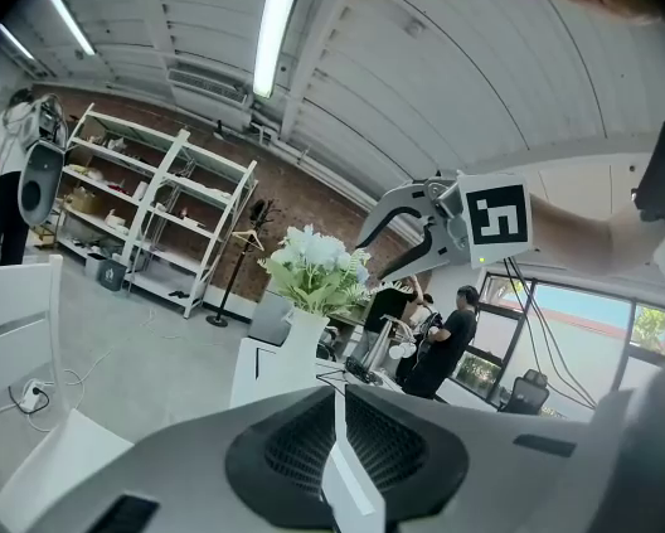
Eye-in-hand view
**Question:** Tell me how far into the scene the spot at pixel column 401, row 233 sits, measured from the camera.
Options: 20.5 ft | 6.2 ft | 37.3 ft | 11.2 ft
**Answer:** 11.2 ft

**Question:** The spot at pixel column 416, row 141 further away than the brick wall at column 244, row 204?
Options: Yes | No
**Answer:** No

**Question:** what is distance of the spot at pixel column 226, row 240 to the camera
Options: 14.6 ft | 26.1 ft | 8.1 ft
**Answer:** 8.1 ft

